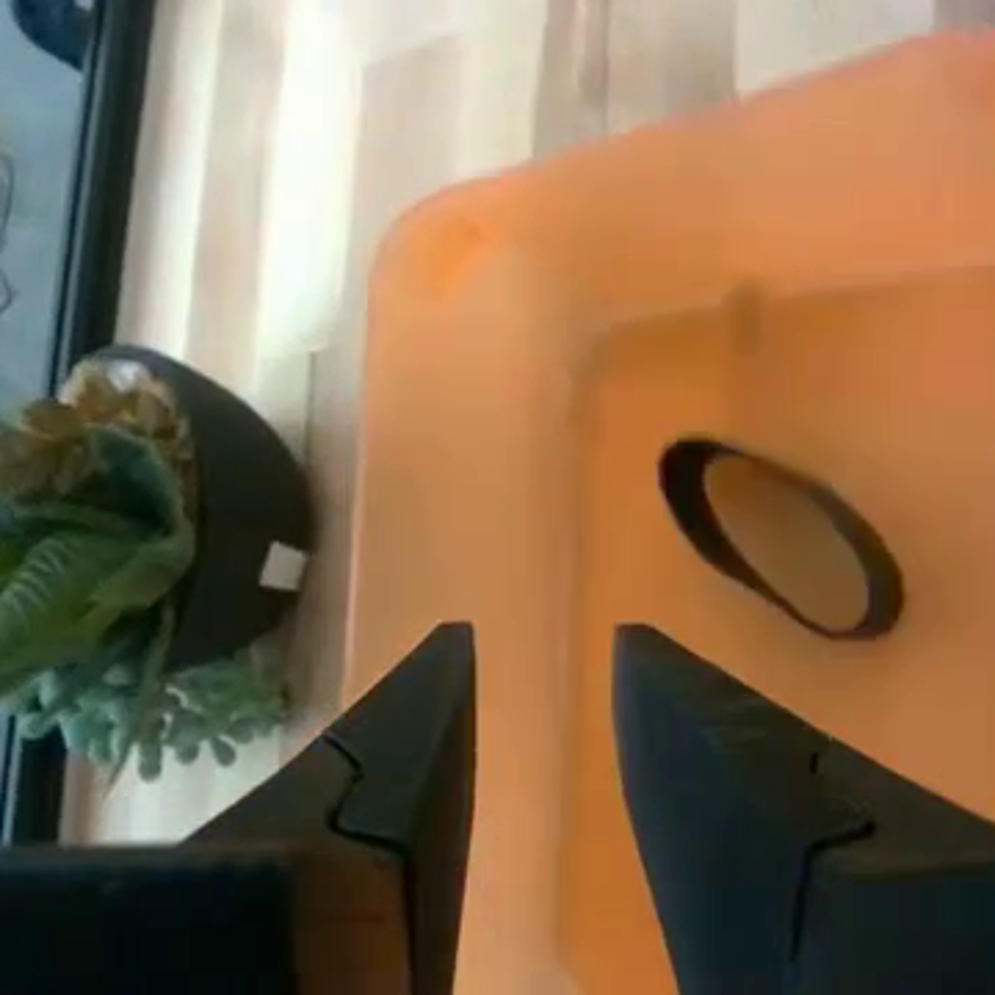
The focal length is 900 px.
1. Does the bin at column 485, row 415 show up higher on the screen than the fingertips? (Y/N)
Y
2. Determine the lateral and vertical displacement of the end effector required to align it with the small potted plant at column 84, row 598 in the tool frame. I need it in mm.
Left by 99 millimetres and down by 36 millimetres
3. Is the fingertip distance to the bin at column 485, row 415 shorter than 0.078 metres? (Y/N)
N
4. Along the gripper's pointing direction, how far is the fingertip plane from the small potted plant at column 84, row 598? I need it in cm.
Approximately 9.1 centimetres
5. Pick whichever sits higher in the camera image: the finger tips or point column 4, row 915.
The finger tips
